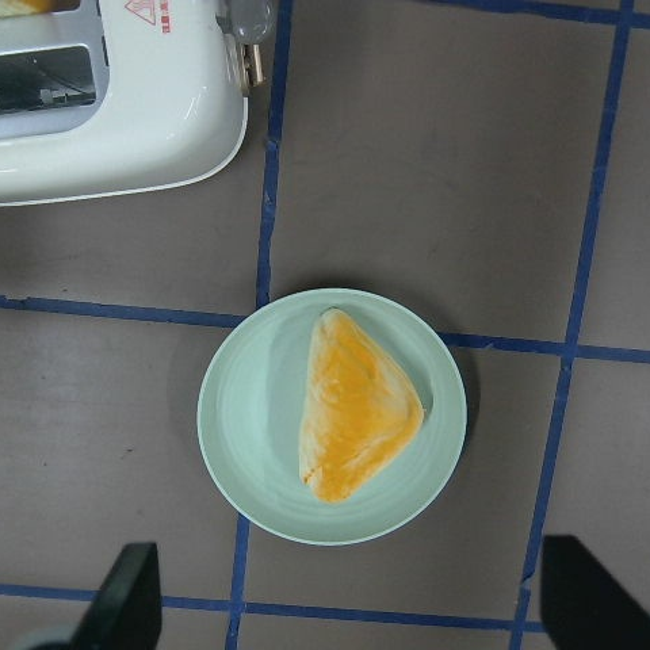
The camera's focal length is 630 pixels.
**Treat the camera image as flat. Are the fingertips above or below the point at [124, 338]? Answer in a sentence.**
The fingertips appear below the point at [124, 338] in the camera image.

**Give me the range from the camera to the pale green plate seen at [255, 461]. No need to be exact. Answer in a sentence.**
Its depth is about 488 mm.

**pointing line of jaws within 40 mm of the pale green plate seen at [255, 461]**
no

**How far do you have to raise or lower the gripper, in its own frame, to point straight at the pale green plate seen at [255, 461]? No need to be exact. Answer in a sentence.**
It's 78 mm down.

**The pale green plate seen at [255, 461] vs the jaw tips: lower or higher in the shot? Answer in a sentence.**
The pale green plate seen at [255, 461] is higher in the shot.

